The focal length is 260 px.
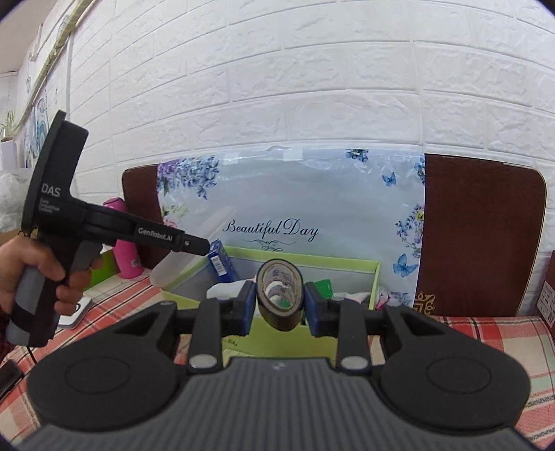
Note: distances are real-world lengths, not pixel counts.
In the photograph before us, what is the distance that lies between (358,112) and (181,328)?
13.74 inches

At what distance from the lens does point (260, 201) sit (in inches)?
16.09

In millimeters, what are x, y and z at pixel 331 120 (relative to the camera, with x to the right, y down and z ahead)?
(77, -153, 350)

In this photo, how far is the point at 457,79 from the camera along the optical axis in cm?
25.2

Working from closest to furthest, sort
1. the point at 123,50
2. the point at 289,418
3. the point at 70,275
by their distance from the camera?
the point at 289,418, the point at 70,275, the point at 123,50

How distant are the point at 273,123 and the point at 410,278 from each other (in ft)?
1.048

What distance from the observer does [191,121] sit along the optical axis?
445 mm

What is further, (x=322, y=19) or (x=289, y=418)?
(x=322, y=19)

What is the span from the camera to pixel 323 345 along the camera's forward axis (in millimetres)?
242

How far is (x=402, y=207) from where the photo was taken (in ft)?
1.063

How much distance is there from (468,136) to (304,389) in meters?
0.379

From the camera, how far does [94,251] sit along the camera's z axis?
17.5 cm

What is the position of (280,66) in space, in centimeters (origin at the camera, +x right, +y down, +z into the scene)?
(0.3, -24.9, 34.8)

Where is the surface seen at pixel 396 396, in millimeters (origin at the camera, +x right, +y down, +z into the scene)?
(25, 36, 42)

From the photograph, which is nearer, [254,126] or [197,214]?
[254,126]

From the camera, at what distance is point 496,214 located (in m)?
0.266

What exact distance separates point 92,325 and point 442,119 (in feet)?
2.206

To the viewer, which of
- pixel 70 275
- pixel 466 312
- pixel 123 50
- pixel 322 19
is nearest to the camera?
pixel 70 275

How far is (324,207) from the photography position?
371 mm

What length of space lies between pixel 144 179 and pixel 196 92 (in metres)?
0.233

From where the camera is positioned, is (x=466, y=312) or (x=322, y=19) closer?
(x=322, y=19)

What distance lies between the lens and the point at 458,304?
1.062ft

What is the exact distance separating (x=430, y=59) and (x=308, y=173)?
0.834 ft
